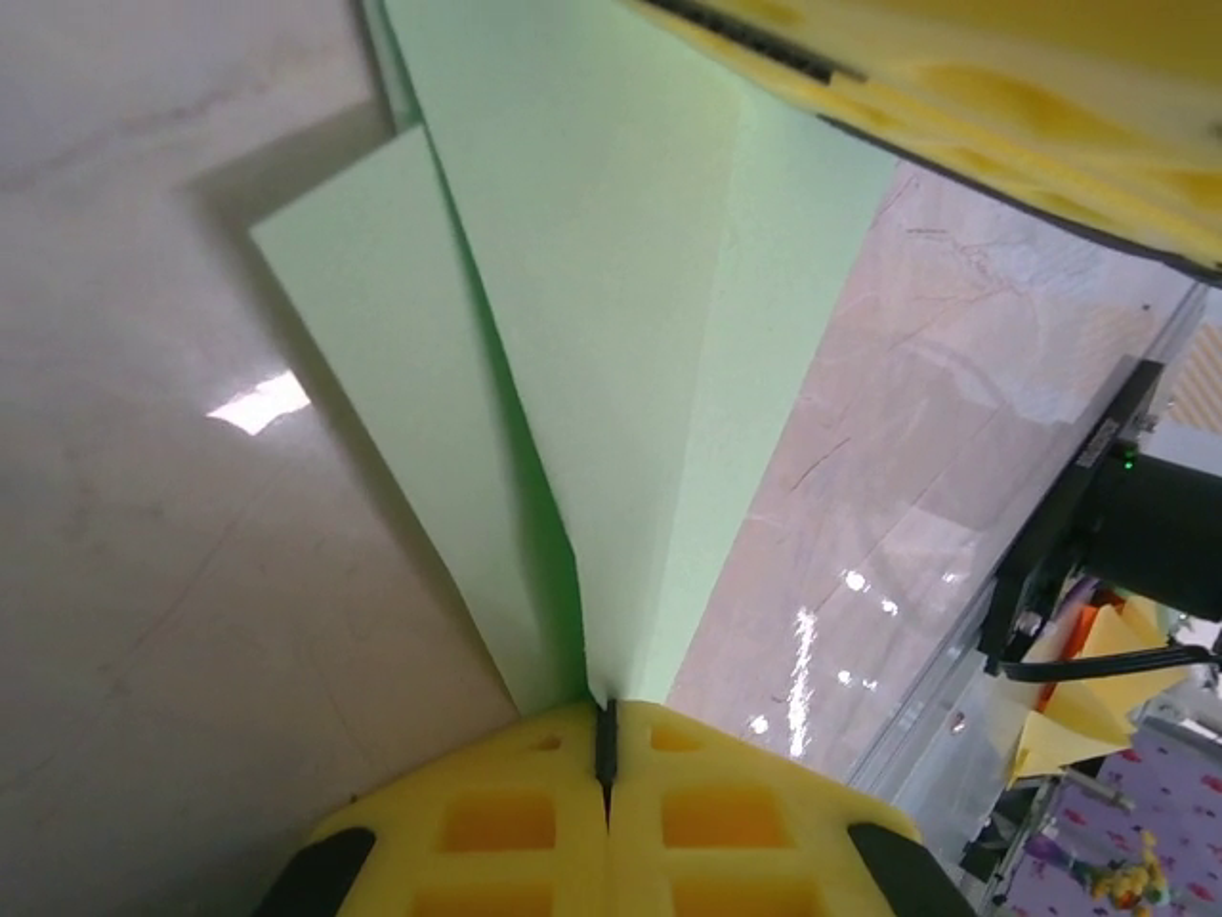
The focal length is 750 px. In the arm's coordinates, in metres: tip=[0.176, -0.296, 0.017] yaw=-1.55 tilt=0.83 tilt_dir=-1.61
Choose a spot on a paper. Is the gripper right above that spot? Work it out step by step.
Paper: at (367, 256)
Where the gripper would land: (587, 730)
Offset right in the picture: about -0.021 m
Offset up in the picture: about 0.063 m
Picture right, in the arm's axes = (cos(yaw), sin(yaw)) = (cos(-1.55), sin(-1.55)) = (0.021, -1.000)
Picture up, in the arm's axes = (-sin(yaw), cos(yaw)) = (1.000, 0.021)
Move = offset right * picture right + offset up * picture up = -0.021 * (0.021, -1.000) + 0.063 * (1.000, 0.021) = (0.063, 0.022) m
Target = tip + move = (0.176, -0.296) + (0.063, 0.022) = (0.239, -0.274) m
Distance to move = sqrt(0.063^2 + 0.022^2) = 0.067 m
Lined up (within 0.02 m)? 0.067 >= 0.02, so no
